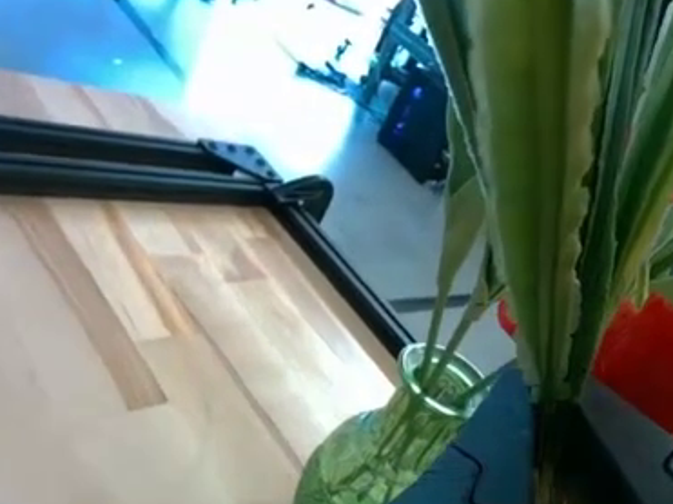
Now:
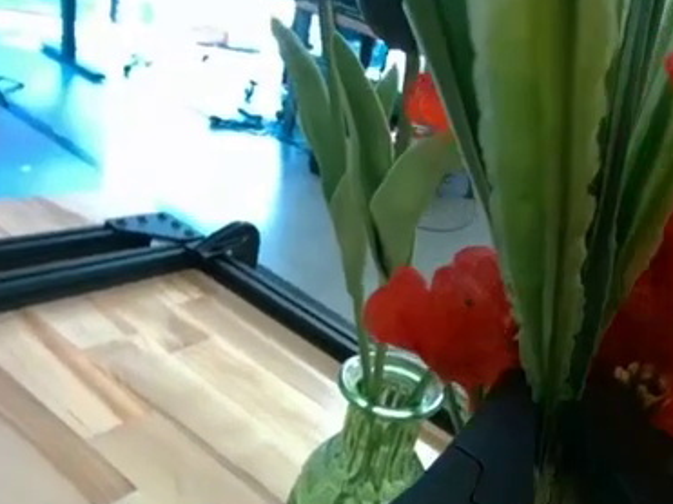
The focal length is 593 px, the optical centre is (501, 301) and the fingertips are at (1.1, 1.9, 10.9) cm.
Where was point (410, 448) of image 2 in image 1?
[443, 445]
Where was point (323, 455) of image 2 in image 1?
[357, 427]
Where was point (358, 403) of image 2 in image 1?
[412, 388]
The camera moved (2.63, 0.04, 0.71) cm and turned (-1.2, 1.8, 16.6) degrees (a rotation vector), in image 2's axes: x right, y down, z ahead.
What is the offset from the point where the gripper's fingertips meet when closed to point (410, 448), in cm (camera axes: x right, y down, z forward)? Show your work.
In image 1: (443, 445)
Lens distortion: small
Corrected for the turn = (443, 445) rotated by (1.2, -1.8, -16.6) degrees = (466, 446)
Disparity in x = 466 − 410 = 56 px
Pixels from centre = 466 − 501 = -35 px
Depth = (focal length × move right − pixels from centre × move ahead) / disparity = (593 × 2.63 − (-35) × 0.71) / 56 = (1559.59 − (-24.85)) / 56 = 1584.44 / 56 = 28.3 cm
Right of the camera = (x − centre x) × depth / focal length = (410 − 501) × 28.3 / 593 = -4.3 cm
Down from the camera = (y − centre y) × depth / focal length = (448 − 301) × 28.3 / 593 = 7.0 cm
From the fingertips = (right, down, depth) − fingertips = (-4.3, 7.0, 28.3) − (1.1, 1.9, 10.9) = (-5.4, 5.1, 17.4) cm
Is that point where the fingertips would close? no
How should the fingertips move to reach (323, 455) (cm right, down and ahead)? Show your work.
In image 1: (357, 427)
Lens distortion: small
Corrected for the turn = (357, 427) rotated by (1.2, -1.8, -16.6) degrees = (379, 454)
Disparity in x = 379 − 323 = 56 px
Pixels from centre = 379 − 501 = -122 px
Depth = (focal length × move right − pixels from centre × move ahead) / disparity = (593 × 2.63 − (-122) × 0.71) / 56 = (1559.59 − (-86.62)) / 56 = 1646.21 / 56 = 29.4 cm
Right of the camera = (x − centre x) × depth / focal length = (323 − 501) × 29.4 / 593 = -8.8 cm
Down from the camera = (y − centre y) × depth / focal length = (455 − 301) × 29.4 / 593 = 7.6 cm
From the fingertips = (right, down, depth) − fingertips = (-8.8, 7.6, 29.4) − (1.1, 1.9, 10.9) = (-9.9, 5.7, 18.5) cm
Is that point where the fingertips would close? no
